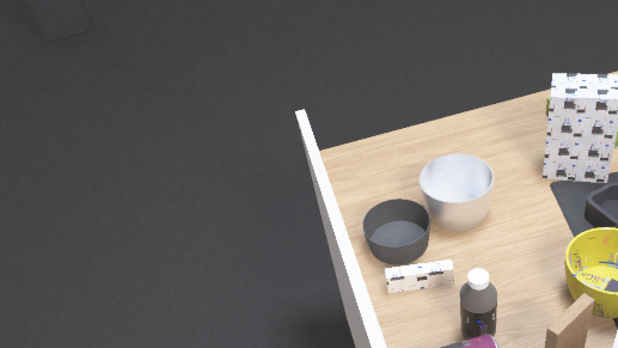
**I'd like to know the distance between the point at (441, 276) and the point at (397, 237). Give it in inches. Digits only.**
5.7

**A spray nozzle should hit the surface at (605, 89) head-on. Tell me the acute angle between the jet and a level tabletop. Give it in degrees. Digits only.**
90

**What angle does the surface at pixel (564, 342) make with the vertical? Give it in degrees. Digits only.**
0

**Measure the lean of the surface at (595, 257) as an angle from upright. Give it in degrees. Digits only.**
17

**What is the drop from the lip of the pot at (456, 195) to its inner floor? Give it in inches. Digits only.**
3.3

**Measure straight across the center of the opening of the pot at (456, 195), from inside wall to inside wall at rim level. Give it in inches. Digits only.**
5.1

